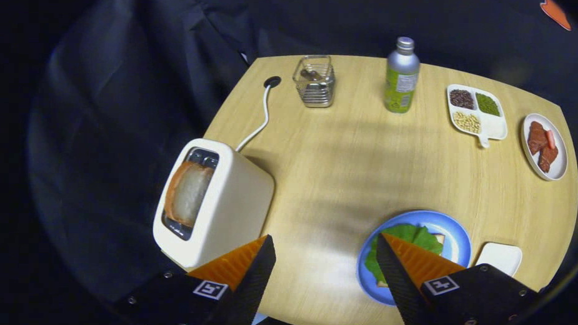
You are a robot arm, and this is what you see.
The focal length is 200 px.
the metal bottle seen at (402, 76) observed depth (centimetres): 29
the spot at (204, 257) depth (from camera) (centimetres): 24
the blue plate seen at (462, 235) camera depth (centimetres): 23
the leafy greens seen at (412, 234) depth (centimetres): 27
the cream toaster seen at (225, 204) depth (centimetres): 28
the spot at (418, 22) distance from viewpoint (centimetres): 33
